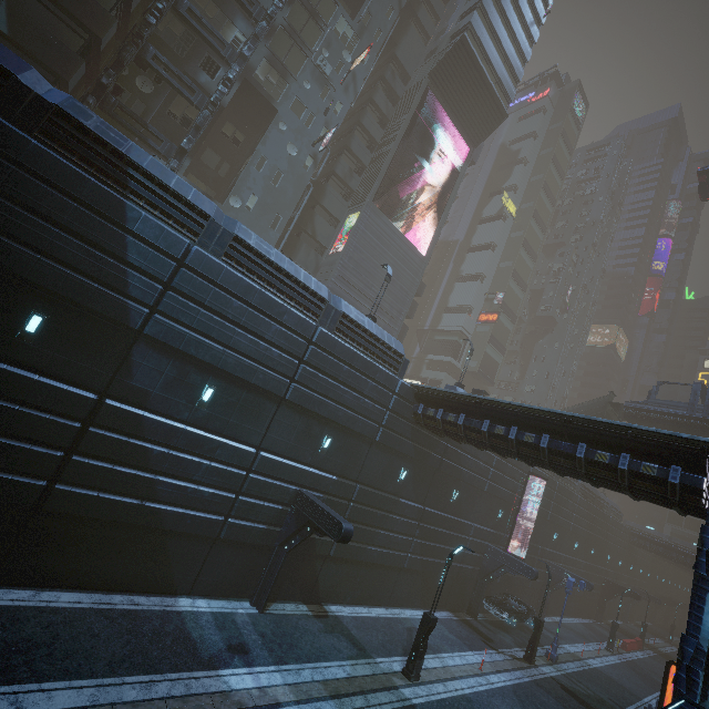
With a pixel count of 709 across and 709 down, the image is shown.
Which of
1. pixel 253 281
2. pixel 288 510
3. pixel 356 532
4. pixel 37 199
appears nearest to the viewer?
pixel 37 199

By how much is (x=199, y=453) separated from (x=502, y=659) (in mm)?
21113

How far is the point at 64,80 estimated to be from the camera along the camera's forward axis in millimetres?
17500

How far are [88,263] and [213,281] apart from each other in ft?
12.3

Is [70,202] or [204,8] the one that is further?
[204,8]

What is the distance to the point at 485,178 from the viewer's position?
6688cm

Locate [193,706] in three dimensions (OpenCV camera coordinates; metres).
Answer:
(-4.22, 9.21, 9.28)

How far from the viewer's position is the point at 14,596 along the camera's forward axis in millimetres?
10266

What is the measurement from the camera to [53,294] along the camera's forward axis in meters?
10.5

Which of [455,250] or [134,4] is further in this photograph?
[455,250]

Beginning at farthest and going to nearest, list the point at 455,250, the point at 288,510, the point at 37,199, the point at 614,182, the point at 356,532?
the point at 614,182
the point at 455,250
the point at 356,532
the point at 288,510
the point at 37,199

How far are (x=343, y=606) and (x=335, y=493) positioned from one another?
6328 millimetres

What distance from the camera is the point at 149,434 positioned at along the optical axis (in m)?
12.3

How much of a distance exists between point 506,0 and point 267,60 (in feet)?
92.1

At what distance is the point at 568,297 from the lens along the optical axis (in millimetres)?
66000

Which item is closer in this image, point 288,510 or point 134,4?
point 288,510

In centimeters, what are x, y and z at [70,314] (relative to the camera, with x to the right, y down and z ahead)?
(-875, -124, 1091)

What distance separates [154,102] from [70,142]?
15346 millimetres

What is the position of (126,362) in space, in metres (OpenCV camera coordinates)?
(-7.65, 0.28, 11.91)

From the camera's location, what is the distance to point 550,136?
64188mm

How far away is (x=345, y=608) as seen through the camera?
18.2 meters

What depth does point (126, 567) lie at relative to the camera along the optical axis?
12.4 meters

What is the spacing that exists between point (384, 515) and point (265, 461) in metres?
8.37
